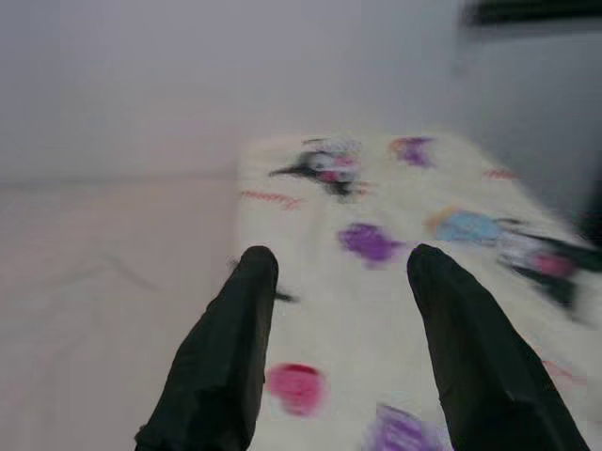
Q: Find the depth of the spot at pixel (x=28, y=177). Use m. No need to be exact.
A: It's about 1.01 m away.
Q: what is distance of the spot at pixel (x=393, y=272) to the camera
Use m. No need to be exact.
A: 0.63 m, roughly.
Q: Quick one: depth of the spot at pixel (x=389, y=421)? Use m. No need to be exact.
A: Approximately 0.42 m.
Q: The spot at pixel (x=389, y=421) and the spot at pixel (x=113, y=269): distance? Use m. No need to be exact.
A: 0.60 m
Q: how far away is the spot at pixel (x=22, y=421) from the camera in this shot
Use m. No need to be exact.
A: It's roughly 0.51 m from the lens.
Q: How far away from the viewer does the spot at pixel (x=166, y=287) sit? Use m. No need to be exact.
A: It's roughly 0.70 m from the lens.
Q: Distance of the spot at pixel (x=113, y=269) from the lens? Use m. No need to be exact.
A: Maybe 0.76 m.
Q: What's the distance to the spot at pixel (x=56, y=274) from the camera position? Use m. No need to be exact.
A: 0.77 m.
